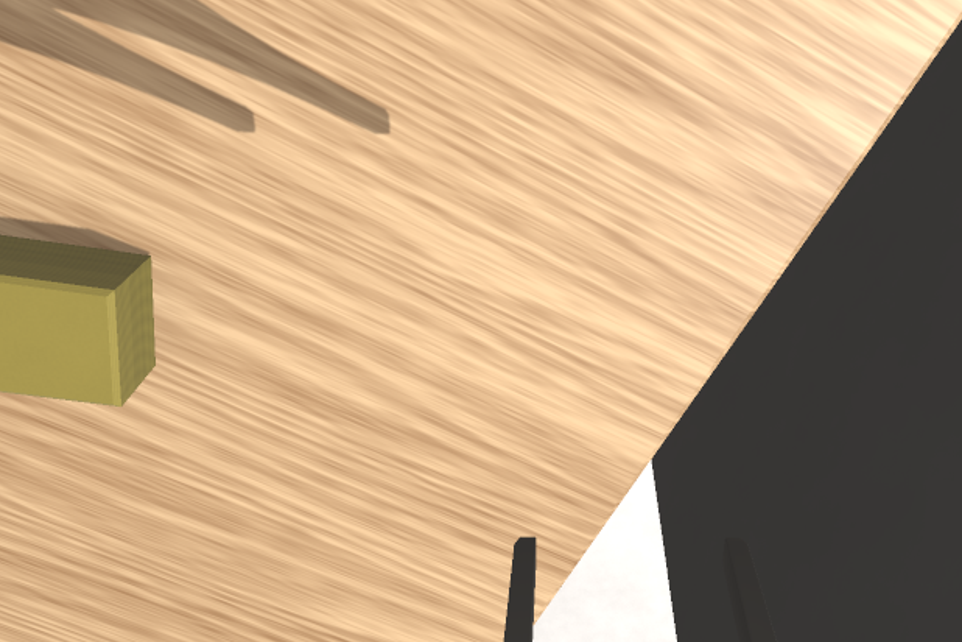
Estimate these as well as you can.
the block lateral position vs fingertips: Left: 12.8 cm
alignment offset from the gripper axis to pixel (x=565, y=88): Left: 0.9 cm / up: 4.2 cm
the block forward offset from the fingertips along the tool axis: 8.5 cm
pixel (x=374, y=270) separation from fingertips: 12.2 cm
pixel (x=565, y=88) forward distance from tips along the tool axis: 10.8 cm
